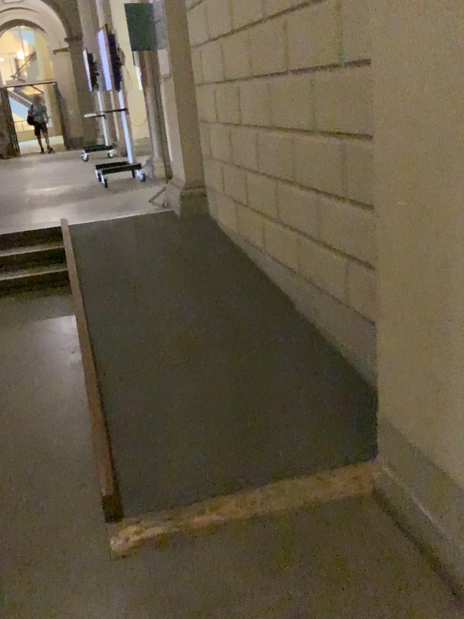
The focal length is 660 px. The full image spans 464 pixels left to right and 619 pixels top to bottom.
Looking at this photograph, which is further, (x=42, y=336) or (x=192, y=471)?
(x=42, y=336)

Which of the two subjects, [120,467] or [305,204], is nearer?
[120,467]

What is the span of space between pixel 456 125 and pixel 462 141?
42 mm

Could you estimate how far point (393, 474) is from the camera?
7.23 ft

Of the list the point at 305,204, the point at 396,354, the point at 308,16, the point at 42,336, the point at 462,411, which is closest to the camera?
the point at 462,411

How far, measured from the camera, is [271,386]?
3126 mm

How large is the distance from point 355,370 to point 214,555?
1.30 metres

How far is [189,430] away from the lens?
2844mm

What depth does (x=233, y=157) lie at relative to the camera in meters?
4.74

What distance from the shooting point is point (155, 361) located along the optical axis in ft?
11.2

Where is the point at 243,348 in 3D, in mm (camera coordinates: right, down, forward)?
(57, 206, 3496)

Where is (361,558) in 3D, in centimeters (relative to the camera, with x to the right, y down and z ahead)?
(41, 78, 206)

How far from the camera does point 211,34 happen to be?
485cm

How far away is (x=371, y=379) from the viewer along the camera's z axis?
301 centimetres

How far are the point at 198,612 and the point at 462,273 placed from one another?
120cm

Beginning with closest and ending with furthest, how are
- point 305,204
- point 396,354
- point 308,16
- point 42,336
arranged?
1. point 396,354
2. point 308,16
3. point 305,204
4. point 42,336

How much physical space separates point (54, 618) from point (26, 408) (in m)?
1.57

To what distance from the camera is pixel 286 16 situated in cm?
329

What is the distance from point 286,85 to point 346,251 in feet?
3.18

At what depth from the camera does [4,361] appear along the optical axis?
13.1ft

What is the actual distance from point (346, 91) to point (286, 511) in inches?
66.6

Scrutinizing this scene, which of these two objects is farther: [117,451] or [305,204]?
[305,204]

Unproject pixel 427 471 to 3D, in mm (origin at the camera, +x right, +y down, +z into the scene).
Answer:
(587, 484, 1995)
